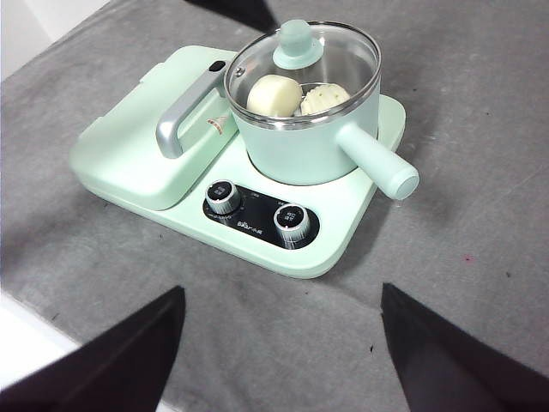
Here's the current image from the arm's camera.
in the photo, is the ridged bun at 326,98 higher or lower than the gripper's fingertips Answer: The ridged bun at 326,98 is higher in the photo.
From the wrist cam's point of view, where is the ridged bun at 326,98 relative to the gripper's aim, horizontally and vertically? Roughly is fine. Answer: It needs 2 inches right and 1 inch up.
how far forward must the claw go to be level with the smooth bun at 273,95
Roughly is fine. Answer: About 12 inches.
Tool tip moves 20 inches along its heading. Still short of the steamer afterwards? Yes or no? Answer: no
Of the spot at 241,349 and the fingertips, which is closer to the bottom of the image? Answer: The spot at 241,349 is nearer the bottom of the image than the fingertips.
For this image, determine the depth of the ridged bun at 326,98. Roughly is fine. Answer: Depth: 15 inches.
